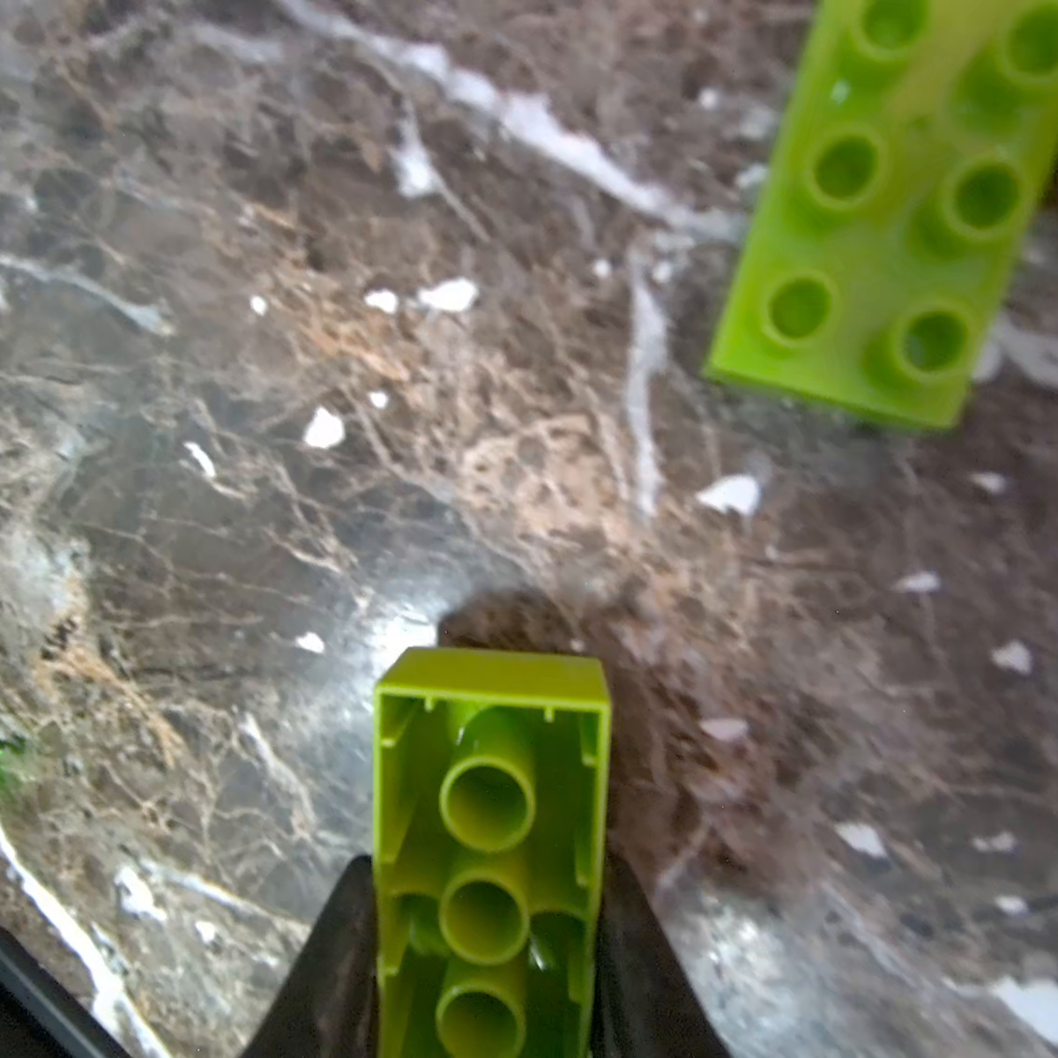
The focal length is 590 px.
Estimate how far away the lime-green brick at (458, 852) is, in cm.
7.8
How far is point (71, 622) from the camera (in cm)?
12.1
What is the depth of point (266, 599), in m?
0.11
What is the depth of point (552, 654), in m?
0.10
